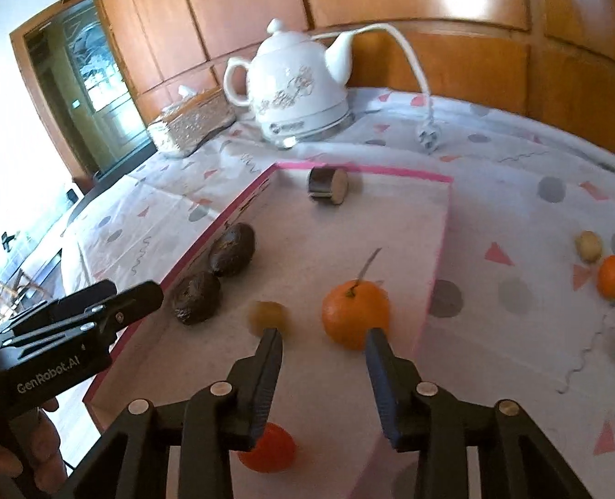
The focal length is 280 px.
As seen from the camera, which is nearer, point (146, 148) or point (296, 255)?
point (296, 255)

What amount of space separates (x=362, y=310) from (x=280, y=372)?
2.59 inches

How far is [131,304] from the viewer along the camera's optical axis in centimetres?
13.1

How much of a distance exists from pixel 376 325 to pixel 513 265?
4.98 inches

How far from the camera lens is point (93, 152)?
307.7 centimetres

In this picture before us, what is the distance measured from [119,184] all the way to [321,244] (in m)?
0.604

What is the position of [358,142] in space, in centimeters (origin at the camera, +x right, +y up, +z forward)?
(6.7, 14.4, 35.5)

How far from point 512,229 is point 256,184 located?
0.249 m

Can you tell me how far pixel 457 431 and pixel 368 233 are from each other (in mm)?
183

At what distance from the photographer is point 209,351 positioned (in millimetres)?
184

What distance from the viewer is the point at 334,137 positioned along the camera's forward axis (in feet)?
1.281

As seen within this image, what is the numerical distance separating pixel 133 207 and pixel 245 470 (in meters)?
0.459

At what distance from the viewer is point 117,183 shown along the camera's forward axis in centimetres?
58.5

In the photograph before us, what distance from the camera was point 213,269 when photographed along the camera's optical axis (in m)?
0.215

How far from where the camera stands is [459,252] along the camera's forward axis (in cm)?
19.3

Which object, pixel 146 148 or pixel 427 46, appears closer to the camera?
pixel 427 46

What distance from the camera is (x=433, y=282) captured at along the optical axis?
5.79 inches

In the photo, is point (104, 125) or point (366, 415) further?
point (104, 125)

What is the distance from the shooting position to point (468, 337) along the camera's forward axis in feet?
0.486

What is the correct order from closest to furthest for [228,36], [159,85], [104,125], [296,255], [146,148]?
[296,255] < [228,36] < [146,148] < [159,85] < [104,125]

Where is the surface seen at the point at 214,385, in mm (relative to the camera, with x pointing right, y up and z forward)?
(-29, -41, 76)

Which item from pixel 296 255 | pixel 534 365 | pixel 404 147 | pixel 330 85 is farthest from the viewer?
pixel 330 85

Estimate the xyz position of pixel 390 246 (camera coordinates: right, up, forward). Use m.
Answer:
(0.064, 0.002, 0.211)
